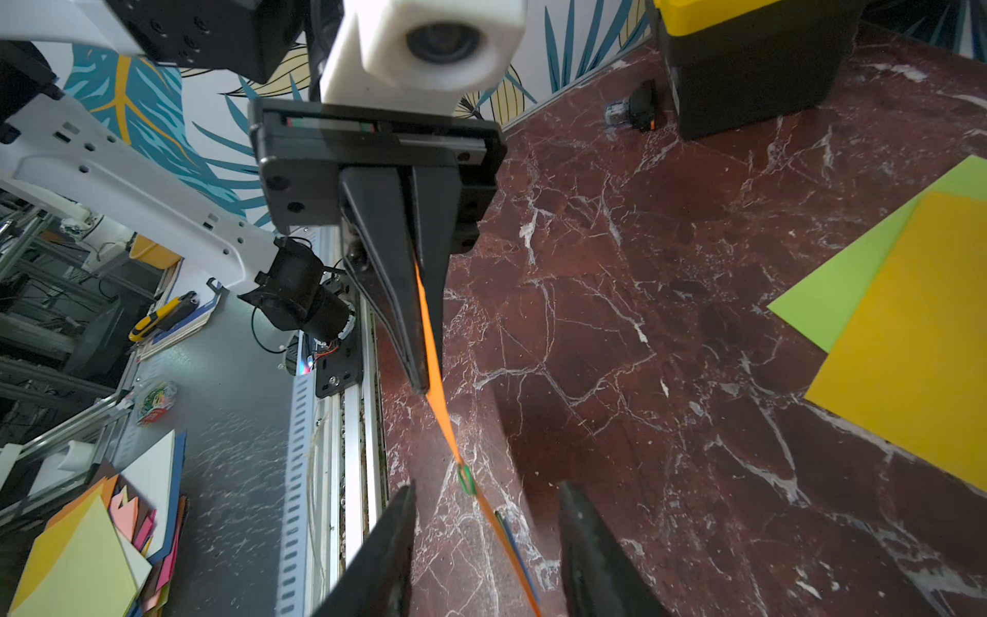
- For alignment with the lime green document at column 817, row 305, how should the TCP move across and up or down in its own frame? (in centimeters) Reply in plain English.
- The sideways and vertical offset from the gripper's axis to the lime green document at column 817, row 305 is 28.3 cm right and 4.5 cm down.
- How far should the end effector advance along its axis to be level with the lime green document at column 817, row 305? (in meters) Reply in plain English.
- Ignoring sideways offset, the lime green document at column 817, row 305 is ahead of the fingertips along the gripper's pointing direction by 0.205 m.
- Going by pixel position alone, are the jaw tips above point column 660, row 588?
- Yes.
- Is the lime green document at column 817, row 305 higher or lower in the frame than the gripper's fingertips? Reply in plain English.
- In the frame, the lime green document at column 817, row 305 appears higher than the gripper's fingertips.
